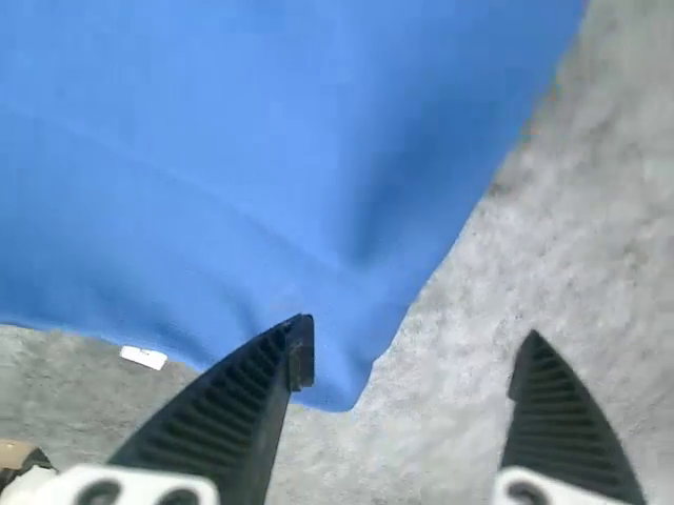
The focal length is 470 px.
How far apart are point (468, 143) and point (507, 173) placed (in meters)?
0.017

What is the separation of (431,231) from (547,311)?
60 mm

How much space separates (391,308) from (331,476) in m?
0.109

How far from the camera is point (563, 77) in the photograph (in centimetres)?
14.1

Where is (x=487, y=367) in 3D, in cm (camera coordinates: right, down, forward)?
(5.9, 4.8, 20.0)

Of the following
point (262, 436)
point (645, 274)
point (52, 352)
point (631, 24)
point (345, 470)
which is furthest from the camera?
point (345, 470)

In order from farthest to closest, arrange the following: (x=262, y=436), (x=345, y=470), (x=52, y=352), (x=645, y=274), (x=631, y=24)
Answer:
(x=345, y=470) → (x=52, y=352) → (x=645, y=274) → (x=631, y=24) → (x=262, y=436)

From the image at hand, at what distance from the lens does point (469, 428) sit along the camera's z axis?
0.220 metres

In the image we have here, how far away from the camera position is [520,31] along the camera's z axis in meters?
0.134

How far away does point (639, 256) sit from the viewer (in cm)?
17.2

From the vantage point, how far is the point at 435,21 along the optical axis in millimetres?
133

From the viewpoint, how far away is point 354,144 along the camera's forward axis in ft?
0.495

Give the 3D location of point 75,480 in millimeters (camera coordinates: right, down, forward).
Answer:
(-40, 34, 70)

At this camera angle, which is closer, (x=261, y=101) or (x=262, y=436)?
(x=262, y=436)

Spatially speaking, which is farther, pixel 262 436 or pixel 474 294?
pixel 474 294

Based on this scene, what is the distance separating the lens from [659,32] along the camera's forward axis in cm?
13.5

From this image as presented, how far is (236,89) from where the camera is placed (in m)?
0.143

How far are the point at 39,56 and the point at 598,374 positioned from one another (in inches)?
9.20

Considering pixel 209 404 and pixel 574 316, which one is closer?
pixel 209 404

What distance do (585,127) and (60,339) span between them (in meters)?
0.209

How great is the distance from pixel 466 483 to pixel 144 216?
7.83 inches

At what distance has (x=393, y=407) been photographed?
0.213m

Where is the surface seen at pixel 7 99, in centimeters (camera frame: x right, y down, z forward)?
(-10.4, -4.7, 14.4)
